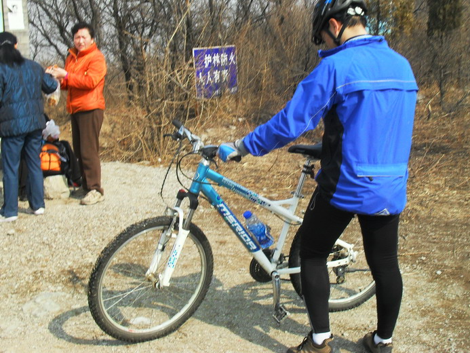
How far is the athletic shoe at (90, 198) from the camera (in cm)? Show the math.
Edge pixels: (79, 202), (103, 194)
Actual span across the line of sight ≈ 22.8 cm
Span in the image = √((103 − 79)² + (202 − 194)²) = 25 px
Focal length ≈ 660 px
Distance from the camera = focal length × actual span / span in the image = 660 × 22.8 / 25 = 601.9 cm
